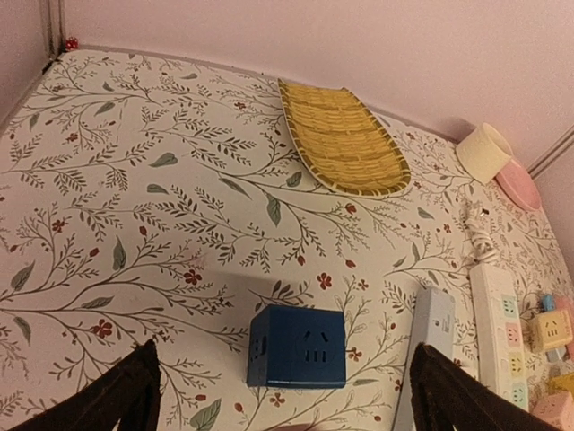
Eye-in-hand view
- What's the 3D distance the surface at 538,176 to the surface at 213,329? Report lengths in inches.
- About 38.0 inches.
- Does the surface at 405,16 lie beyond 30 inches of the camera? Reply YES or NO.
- NO.
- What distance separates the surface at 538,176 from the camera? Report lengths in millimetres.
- About 696 millimetres.
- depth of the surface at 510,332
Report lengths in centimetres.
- About 30.7 centimetres.
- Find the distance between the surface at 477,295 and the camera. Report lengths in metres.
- About 0.344 metres.
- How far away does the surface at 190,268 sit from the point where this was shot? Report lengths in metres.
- About 0.259 metres.
